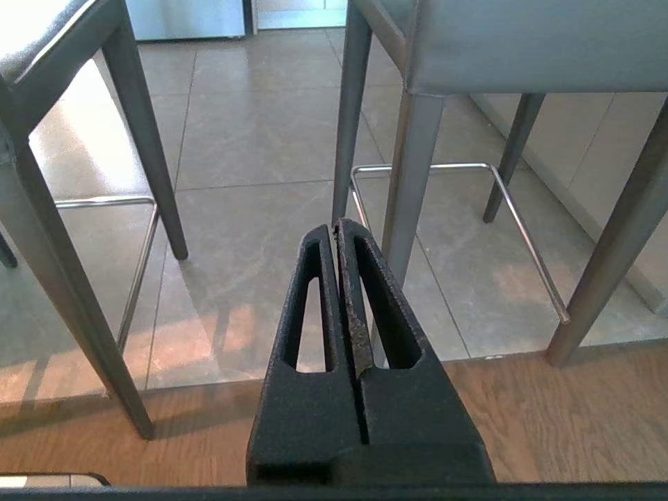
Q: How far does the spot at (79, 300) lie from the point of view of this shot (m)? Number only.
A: 0.474
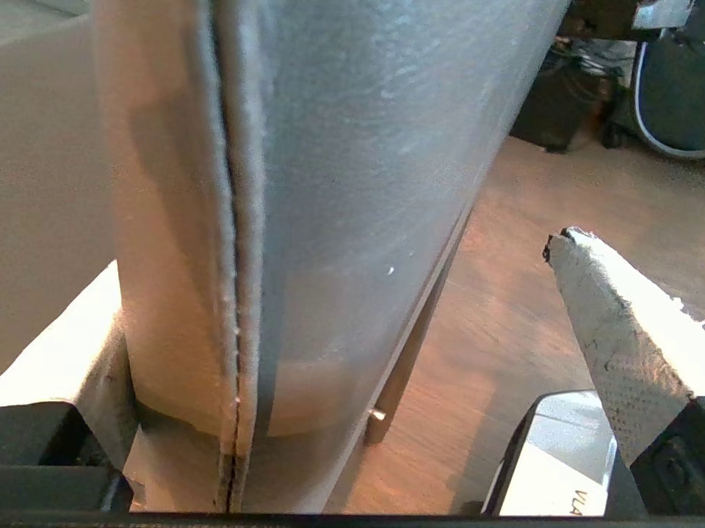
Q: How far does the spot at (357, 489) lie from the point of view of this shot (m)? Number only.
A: 0.746
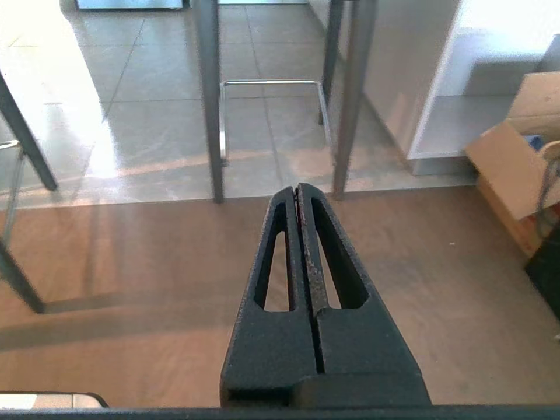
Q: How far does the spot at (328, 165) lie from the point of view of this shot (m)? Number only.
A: 1.194
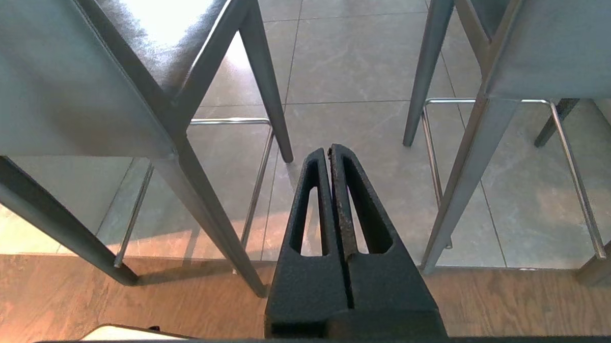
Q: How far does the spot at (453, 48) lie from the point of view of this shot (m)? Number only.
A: 1.271
